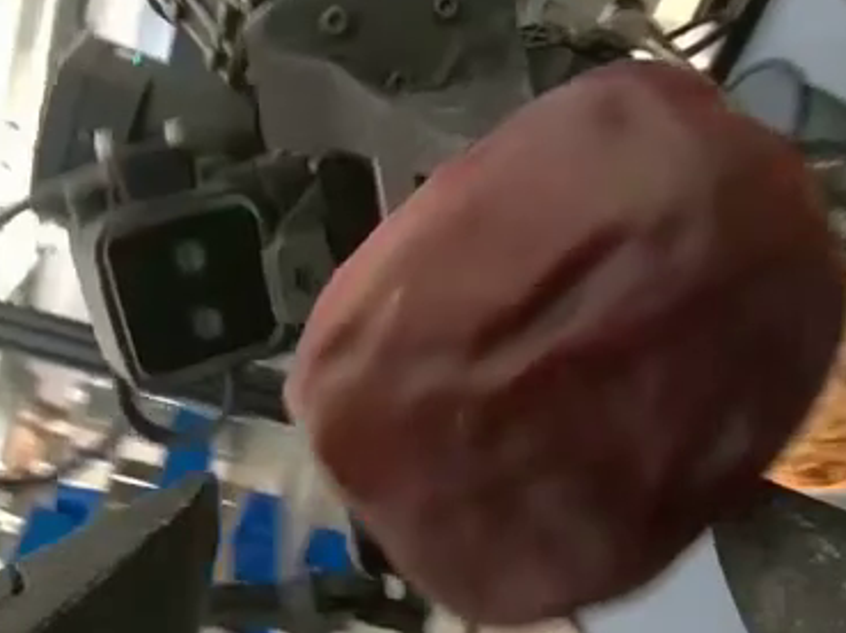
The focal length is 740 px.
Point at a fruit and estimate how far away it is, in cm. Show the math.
Position in the image: (574, 349)
Opposite edges: (360, 518), (805, 171)
Span in pixels = √((805 - 360)² + (518 - 171)²) = 564 px
True span ≈ 7.1 cm
Distance from the camera = focal length × true span / span in pixels = 740 × 7.1 / 564 = 9.3 cm
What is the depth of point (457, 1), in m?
0.161
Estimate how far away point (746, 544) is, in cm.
9.6
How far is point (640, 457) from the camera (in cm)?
9.1
